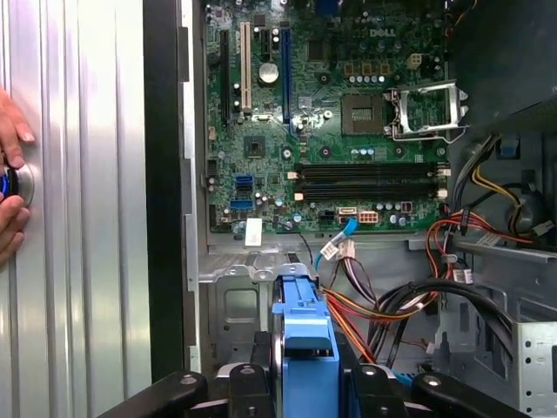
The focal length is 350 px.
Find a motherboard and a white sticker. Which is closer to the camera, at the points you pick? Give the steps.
Motherboard: at (305, 73), depth ≈ 35.1 cm
White sticker: at (254, 225), depth ≈ 29.3 cm
Comparison: 29.3 < 35.1
Answer: white sticker
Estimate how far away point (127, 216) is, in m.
0.366
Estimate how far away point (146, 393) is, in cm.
9.5
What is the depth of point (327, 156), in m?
0.351
